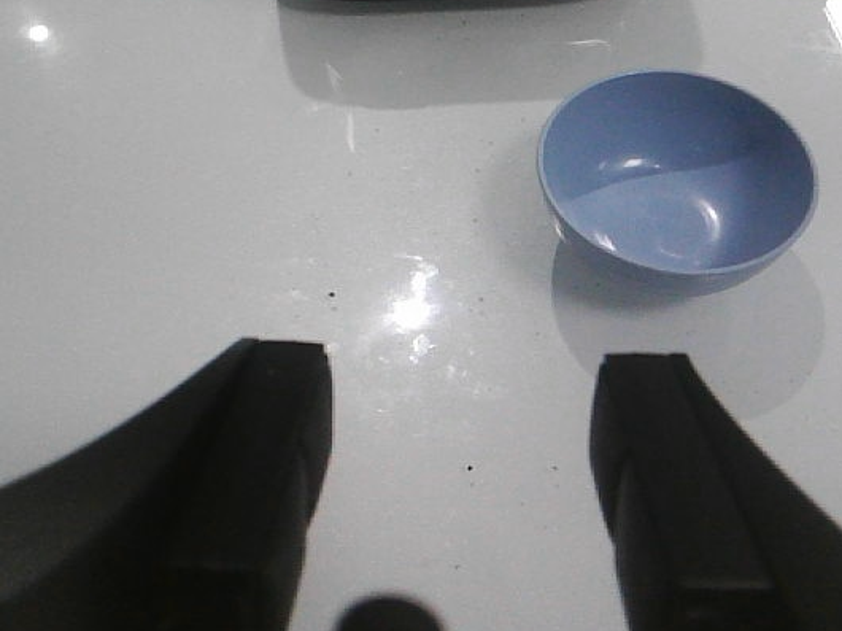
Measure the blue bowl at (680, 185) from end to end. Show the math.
True size ≈ 13.3 cm
Opposite edges: (542, 133), (804, 226)
Size in pixels = √((804 − 542)² + (226 − 133)²) = 278 px
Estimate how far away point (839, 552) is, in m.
0.07
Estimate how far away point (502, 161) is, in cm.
46.2
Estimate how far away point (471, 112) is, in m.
0.49
